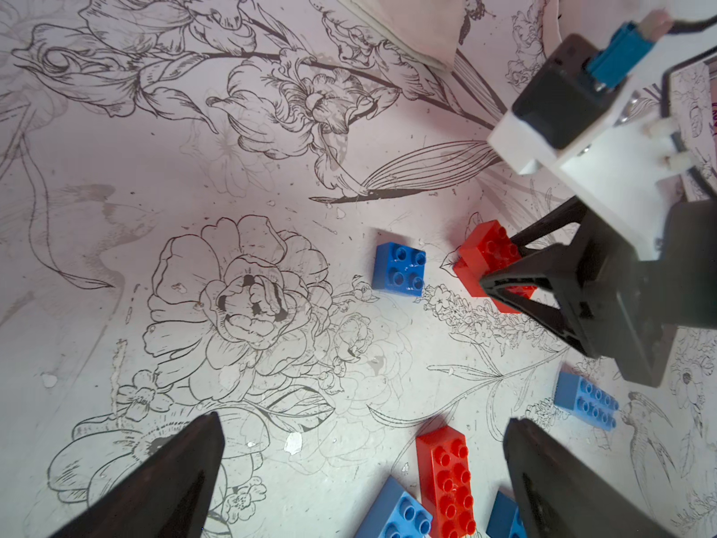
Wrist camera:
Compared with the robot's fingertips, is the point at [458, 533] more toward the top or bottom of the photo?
Bottom.
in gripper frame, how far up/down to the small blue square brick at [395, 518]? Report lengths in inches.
Down: 5.3 inches.
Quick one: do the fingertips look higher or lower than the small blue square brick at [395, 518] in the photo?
Higher.
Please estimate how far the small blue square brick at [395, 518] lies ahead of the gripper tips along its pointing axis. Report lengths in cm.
4.1 centimetres.
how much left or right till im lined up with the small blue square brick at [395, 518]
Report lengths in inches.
Right: 0.8 inches.
